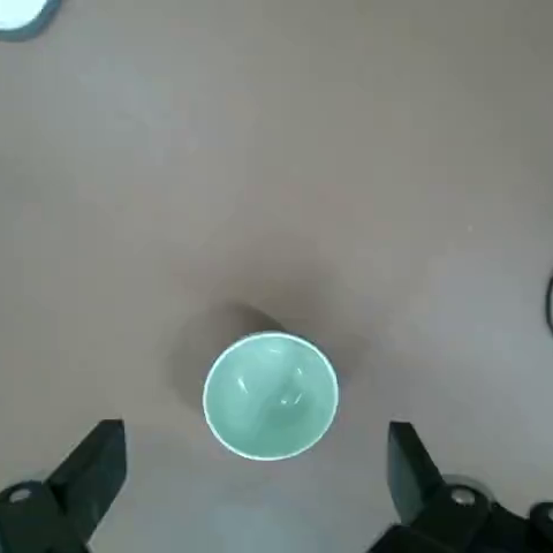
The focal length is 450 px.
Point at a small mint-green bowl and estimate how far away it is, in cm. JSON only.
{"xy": [272, 396], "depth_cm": 43.9}
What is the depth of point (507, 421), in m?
0.49
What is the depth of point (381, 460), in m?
0.48
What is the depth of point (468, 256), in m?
0.45
